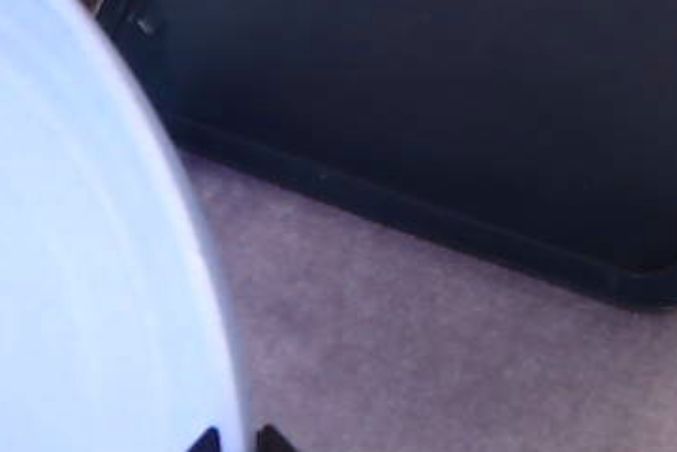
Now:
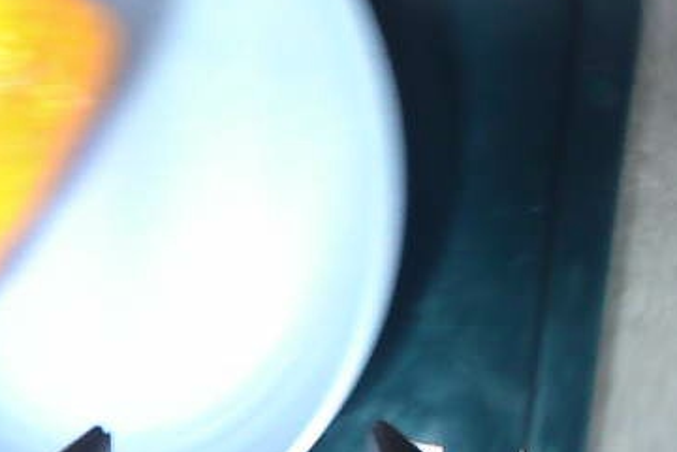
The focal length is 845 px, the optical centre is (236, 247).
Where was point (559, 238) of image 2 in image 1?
out of view
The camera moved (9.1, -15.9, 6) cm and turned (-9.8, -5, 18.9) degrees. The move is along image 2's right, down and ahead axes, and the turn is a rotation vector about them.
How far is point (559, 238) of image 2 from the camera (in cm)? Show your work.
Same point in image 1: out of view, so can't triangulate
Estimated depth ≈ 19.0 cm
